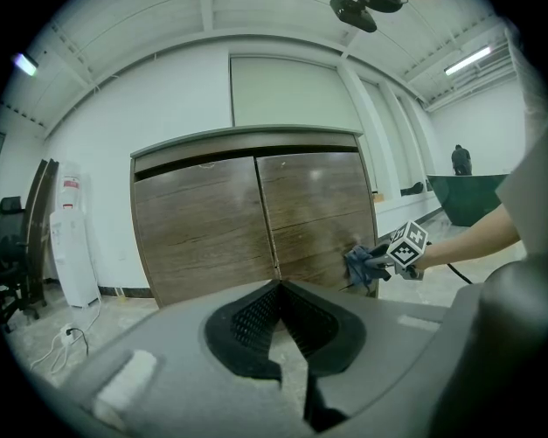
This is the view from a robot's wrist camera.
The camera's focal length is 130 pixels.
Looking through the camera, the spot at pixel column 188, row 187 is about 30.0 centimetres away.
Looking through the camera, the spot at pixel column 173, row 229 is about 29.3 centimetres away.
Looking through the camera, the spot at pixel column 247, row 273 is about 33.2 centimetres away.
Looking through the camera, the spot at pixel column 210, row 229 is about 31.3 centimetres away.
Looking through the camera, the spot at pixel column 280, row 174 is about 34.4 centimetres away.
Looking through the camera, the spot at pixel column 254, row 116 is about 103.5 centimetres away.
